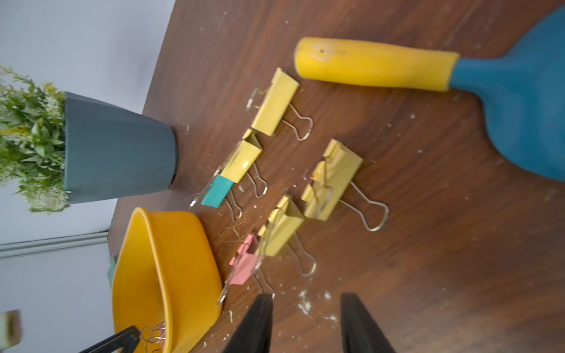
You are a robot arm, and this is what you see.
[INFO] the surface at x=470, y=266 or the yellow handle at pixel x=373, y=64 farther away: the yellow handle at pixel x=373, y=64
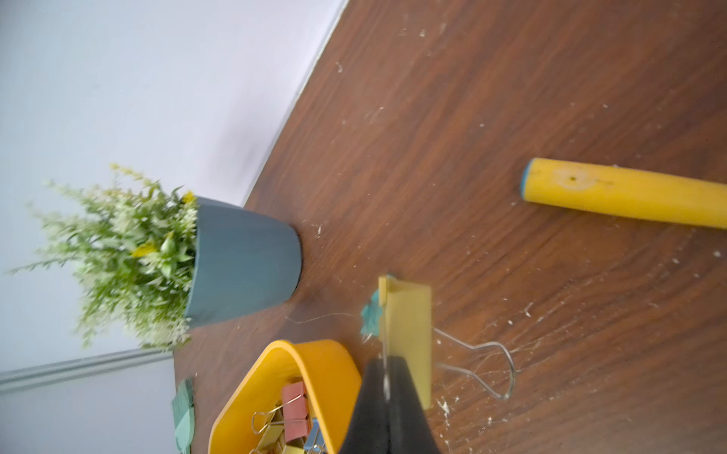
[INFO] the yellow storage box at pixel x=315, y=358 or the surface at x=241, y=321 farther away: the surface at x=241, y=321
